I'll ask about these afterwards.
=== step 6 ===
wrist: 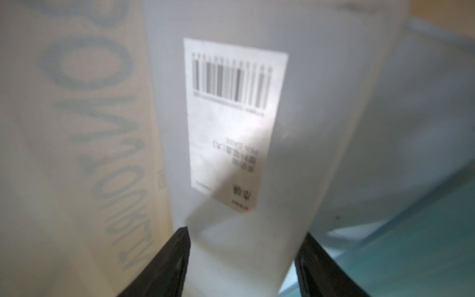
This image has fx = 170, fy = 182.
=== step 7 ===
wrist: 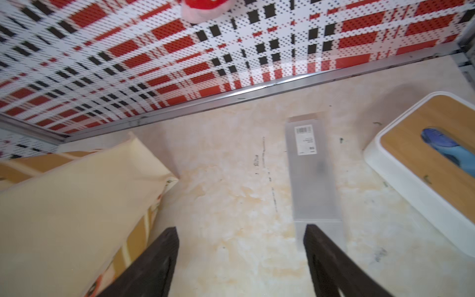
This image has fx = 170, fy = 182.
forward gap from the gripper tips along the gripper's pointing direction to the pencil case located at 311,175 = 18.7 centimetres
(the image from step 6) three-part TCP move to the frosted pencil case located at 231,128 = Left 0.4 centimetres, up 6.3 centimetres, forward 0.1 centimetres
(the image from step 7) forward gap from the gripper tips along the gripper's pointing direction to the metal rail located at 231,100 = 37.9 centimetres
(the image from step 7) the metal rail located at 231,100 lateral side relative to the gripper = Left
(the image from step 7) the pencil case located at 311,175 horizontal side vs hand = Right
